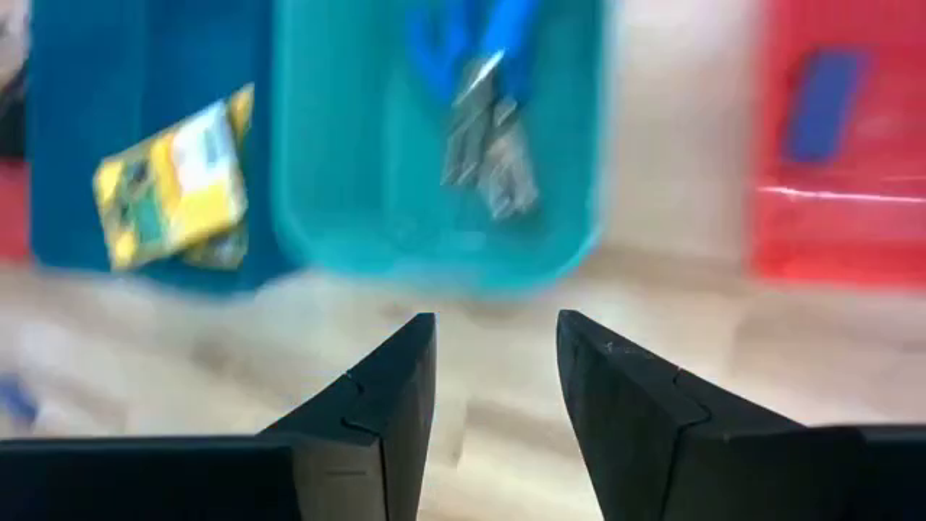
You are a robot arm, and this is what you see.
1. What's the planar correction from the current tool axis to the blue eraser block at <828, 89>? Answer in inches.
5.9 in right, then 2.1 in up
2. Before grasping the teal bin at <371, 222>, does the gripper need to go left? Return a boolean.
true
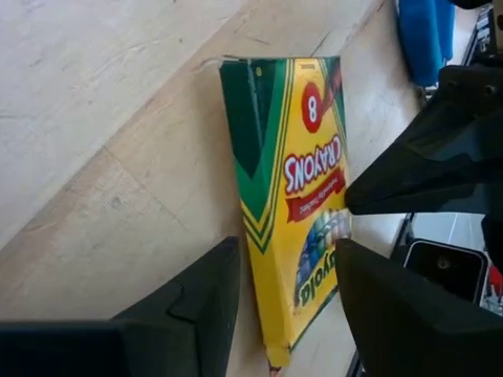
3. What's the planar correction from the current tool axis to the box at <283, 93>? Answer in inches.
0.1 in left, then 1.9 in up
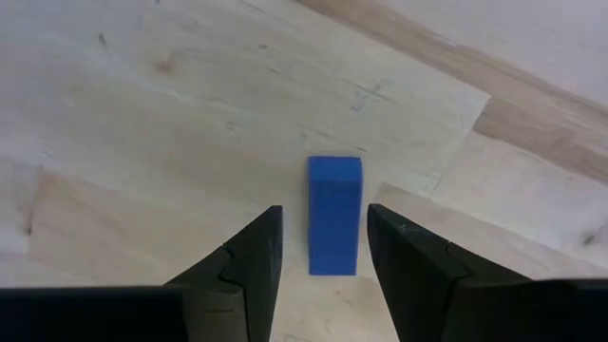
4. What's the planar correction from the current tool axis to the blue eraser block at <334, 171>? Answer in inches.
0.1 in right, then 0.6 in up
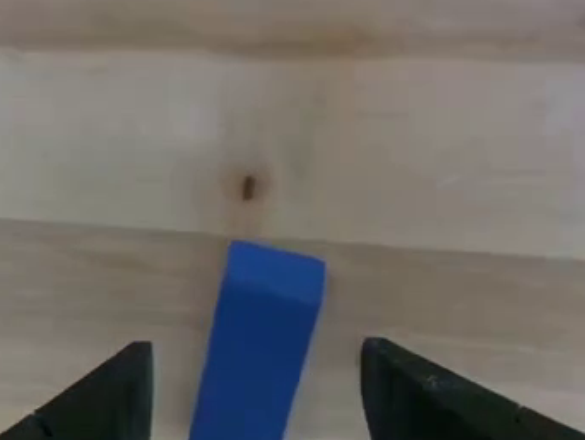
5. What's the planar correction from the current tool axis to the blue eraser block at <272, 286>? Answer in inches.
0.0 in right, then 0.7 in up
